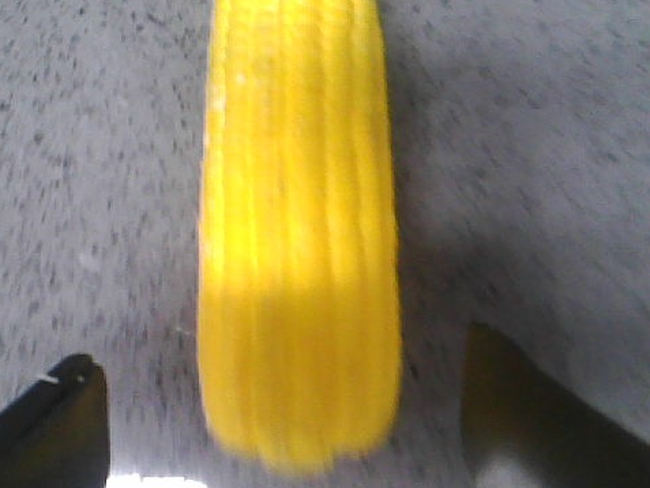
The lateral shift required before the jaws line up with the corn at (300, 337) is 0.2 centimetres right.
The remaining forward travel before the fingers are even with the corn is 3.9 centimetres.
